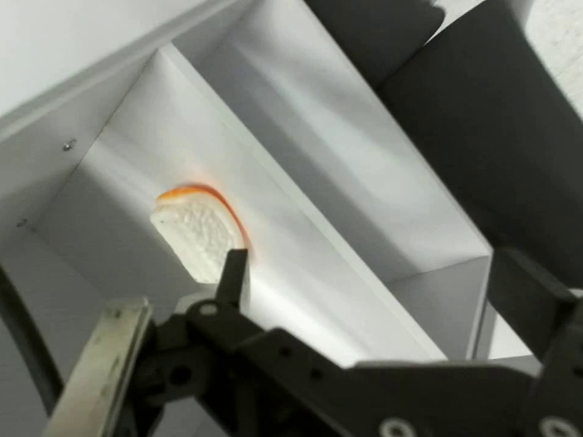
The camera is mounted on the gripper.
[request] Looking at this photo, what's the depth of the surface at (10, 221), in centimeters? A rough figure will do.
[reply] Looks like 28 cm.
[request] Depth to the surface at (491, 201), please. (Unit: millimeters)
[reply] It's about 324 mm away.
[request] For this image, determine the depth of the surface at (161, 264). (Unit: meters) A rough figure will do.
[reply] Close to 0.32 m.
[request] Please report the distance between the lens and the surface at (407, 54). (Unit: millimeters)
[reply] Maybe 344 mm.
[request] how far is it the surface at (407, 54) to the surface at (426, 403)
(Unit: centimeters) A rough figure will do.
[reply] Roughly 31 cm.
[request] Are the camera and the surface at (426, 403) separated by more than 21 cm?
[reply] no
